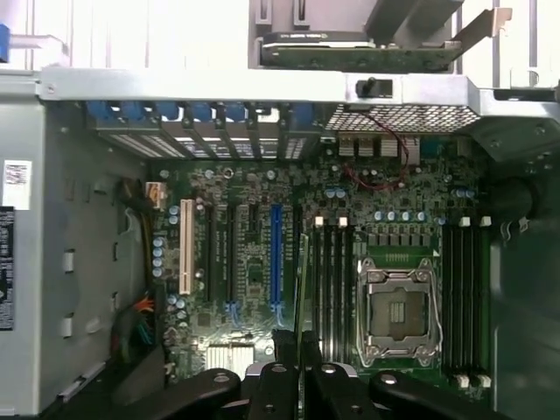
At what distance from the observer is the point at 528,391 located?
28.2cm

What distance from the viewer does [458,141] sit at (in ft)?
1.004

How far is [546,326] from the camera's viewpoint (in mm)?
264

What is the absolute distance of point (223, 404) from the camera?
0.093 meters

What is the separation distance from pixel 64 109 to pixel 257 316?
0.742 ft

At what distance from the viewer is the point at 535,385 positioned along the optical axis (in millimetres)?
274

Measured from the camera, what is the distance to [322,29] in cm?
34.2

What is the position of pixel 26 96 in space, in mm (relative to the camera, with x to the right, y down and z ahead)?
(-130, -60, 175)

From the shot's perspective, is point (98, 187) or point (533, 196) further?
point (533, 196)

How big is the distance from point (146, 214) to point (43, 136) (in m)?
0.138

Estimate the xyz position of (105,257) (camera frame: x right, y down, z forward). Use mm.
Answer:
(-126, 32, 249)

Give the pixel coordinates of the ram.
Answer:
(301, 281)

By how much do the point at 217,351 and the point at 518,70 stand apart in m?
0.310

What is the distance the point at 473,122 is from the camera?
0.262 m

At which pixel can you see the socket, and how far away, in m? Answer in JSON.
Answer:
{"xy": [397, 306], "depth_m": 0.324}

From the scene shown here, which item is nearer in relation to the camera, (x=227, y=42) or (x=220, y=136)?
(x=220, y=136)

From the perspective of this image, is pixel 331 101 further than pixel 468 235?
No

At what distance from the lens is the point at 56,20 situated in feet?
1.119

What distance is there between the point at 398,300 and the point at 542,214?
0.448 feet
